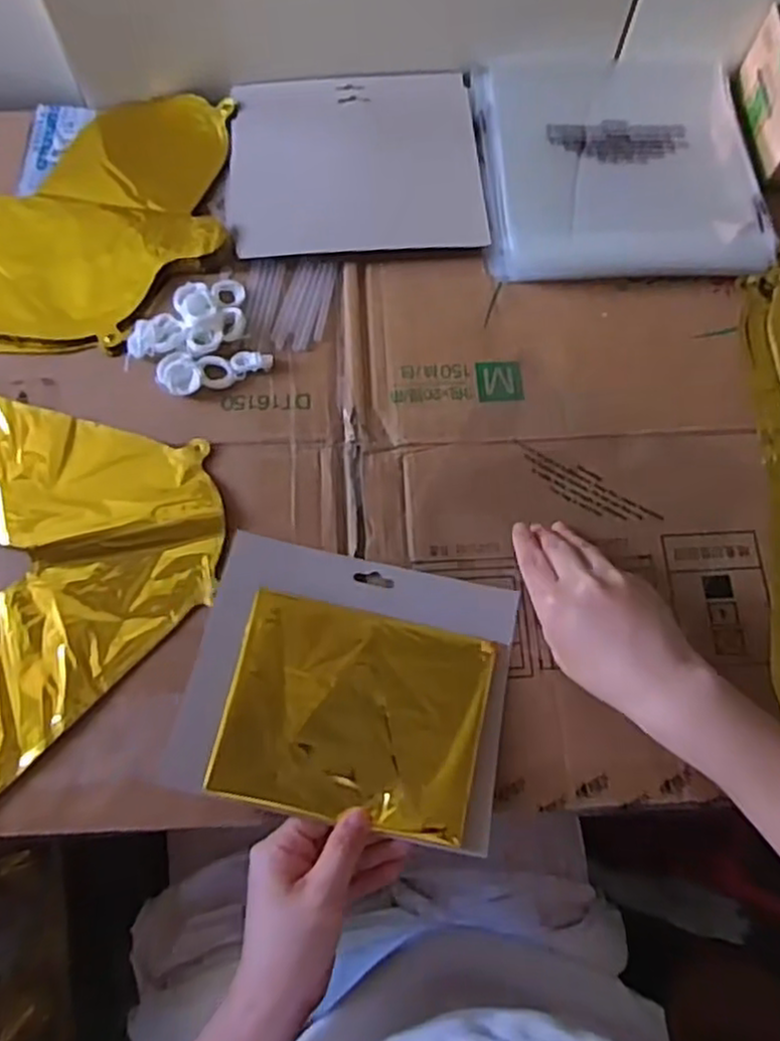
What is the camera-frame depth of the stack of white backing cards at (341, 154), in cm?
59.4
